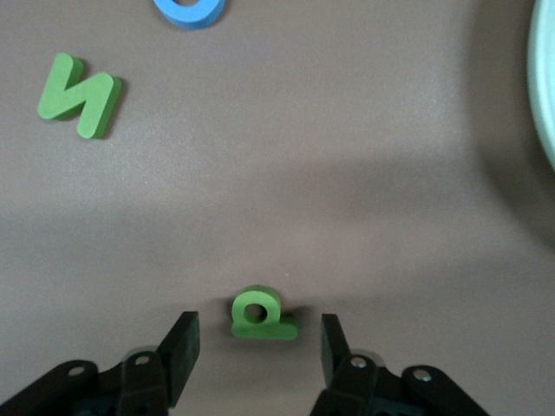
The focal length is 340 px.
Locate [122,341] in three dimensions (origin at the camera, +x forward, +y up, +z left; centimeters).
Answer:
(17.5, -6.8, 8.3)

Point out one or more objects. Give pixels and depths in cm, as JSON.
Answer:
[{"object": "small green letter", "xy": [258, 313], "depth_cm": 17.0}]

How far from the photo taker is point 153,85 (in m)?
0.16

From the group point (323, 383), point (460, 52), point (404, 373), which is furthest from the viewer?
point (323, 383)

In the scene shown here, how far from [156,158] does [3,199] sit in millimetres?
83

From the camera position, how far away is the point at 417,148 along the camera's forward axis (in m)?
0.16

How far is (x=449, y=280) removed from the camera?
0.16m

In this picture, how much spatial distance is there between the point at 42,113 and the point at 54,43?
0.04 metres

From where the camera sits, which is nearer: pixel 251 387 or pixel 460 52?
pixel 460 52

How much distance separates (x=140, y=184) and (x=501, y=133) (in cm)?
17.4

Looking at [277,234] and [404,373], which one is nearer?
[404,373]

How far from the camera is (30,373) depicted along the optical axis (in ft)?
0.59

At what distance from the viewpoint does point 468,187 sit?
0.520 ft

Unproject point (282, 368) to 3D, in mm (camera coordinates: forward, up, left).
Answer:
(174, -82, -1)

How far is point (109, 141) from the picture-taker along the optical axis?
0.535 feet

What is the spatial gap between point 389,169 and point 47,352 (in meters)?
0.20

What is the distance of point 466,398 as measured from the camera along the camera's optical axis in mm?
95

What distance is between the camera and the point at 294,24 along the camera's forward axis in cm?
15.3
